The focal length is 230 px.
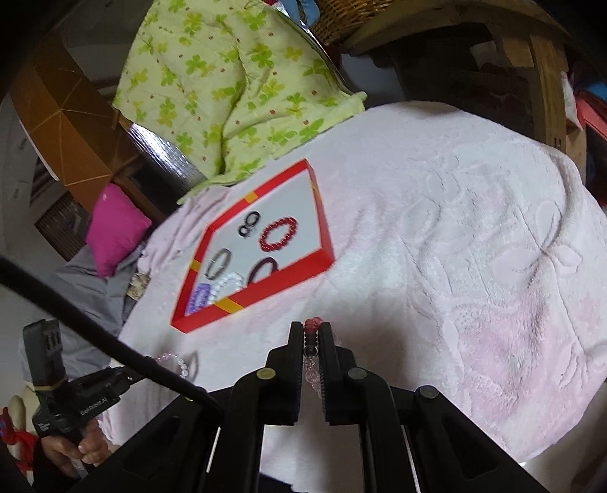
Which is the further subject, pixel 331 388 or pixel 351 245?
pixel 351 245

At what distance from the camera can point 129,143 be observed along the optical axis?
844 millimetres

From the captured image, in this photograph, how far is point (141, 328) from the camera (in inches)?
18.63

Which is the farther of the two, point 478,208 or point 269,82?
point 269,82

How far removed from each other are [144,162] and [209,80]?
0.594m

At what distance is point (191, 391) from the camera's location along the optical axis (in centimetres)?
5.1

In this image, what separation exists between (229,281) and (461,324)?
292mm

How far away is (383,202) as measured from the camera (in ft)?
0.862

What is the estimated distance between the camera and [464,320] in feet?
0.447

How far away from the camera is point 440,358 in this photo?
5.19 inches

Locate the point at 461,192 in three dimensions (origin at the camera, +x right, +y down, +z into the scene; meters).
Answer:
(0.165, -0.081, 0.201)

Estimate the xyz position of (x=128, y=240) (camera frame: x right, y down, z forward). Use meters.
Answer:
(-0.781, -0.119, 0.788)

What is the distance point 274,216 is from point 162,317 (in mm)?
325

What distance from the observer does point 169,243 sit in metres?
0.689

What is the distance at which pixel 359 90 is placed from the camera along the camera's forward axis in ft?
2.565

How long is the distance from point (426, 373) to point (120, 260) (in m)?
1.140

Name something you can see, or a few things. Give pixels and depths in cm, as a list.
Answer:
- tray (265, 289): 25.1 cm

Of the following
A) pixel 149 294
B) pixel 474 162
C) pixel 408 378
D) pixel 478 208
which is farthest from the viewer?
pixel 149 294
